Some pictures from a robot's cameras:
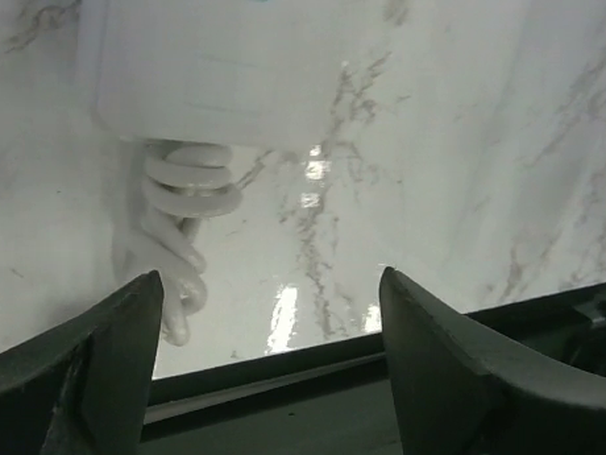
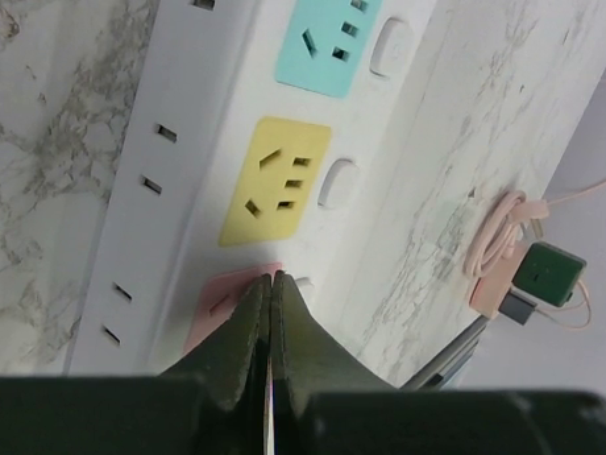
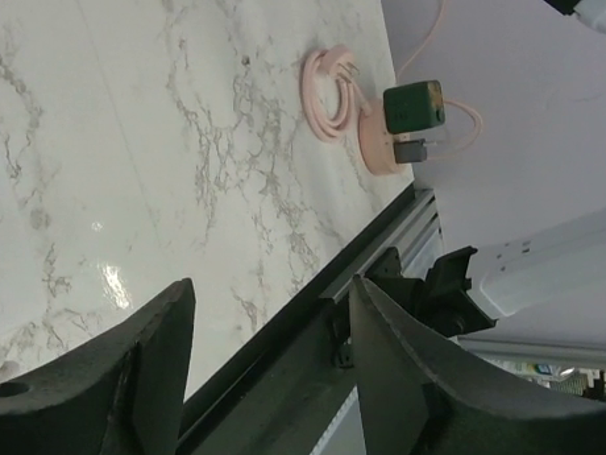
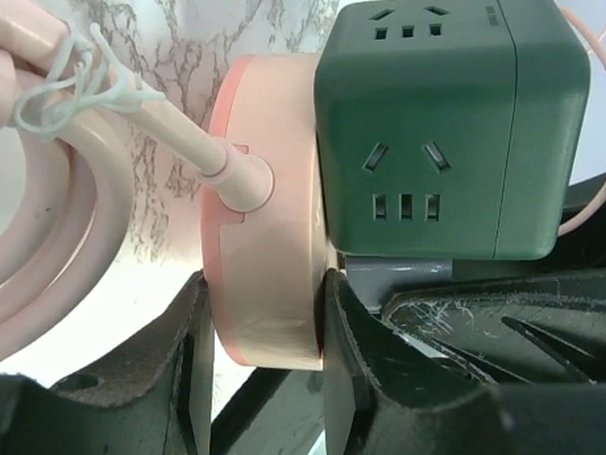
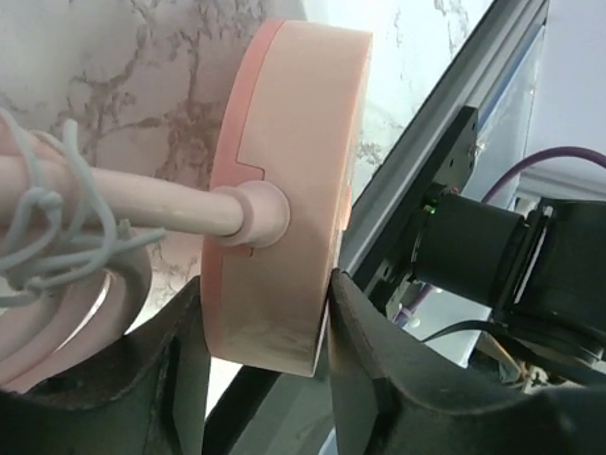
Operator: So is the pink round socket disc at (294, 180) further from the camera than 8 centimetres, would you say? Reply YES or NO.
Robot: YES
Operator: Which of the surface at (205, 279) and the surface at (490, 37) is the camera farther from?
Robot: the surface at (490, 37)
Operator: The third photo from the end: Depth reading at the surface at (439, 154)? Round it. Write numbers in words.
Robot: eighty-five centimetres
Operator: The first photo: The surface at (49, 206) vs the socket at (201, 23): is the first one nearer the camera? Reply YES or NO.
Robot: NO
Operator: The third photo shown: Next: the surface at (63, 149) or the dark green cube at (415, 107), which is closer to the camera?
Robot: the surface at (63, 149)
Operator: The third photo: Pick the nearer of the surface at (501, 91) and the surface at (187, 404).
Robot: the surface at (187, 404)
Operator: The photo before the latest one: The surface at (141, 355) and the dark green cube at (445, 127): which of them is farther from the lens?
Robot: the dark green cube at (445, 127)
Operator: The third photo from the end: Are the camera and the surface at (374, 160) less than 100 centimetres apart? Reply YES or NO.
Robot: YES
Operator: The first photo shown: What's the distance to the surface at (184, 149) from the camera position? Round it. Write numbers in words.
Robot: seventeen centimetres
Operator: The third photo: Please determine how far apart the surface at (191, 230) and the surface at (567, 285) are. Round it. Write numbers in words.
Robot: thirty-four centimetres
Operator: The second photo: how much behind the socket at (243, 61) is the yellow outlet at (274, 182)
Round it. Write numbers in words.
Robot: three centimetres
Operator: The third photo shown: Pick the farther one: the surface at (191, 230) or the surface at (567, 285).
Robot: the surface at (567, 285)
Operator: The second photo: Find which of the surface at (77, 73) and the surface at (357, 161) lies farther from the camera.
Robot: the surface at (357, 161)
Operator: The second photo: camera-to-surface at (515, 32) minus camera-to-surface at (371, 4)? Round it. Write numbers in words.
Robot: twenty centimetres
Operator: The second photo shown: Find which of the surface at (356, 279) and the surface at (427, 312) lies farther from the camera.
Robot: the surface at (427, 312)
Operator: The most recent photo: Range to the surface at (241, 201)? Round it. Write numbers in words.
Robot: eleven centimetres
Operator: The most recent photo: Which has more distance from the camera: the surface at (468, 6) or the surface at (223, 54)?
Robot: the surface at (468, 6)
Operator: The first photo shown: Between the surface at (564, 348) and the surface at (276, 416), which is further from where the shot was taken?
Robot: the surface at (564, 348)
